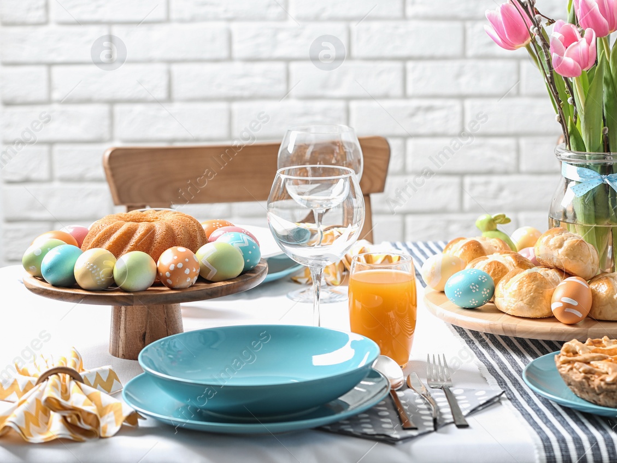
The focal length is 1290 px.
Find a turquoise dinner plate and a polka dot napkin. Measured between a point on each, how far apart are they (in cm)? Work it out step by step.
Turquoise dinner plate: at (250, 425), depth ~ 124.6 cm
Polka dot napkin: at (417, 412), depth ~ 133.1 cm
Gap across the image ~ 16.0 cm
Depth gap = 133.1 - 124.6 = 8.5 cm
Distance = sqrt(gap across the image**2 + depth gap**2) = sqrt(16.0**2 + 8.5**2) = 18.1 cm
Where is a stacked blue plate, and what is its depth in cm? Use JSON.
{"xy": [257, 377], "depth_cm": 135.6}
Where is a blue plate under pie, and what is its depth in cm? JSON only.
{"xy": [564, 395], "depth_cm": 133.8}
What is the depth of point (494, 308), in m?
1.599
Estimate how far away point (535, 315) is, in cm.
153.7
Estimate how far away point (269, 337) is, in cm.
141.8
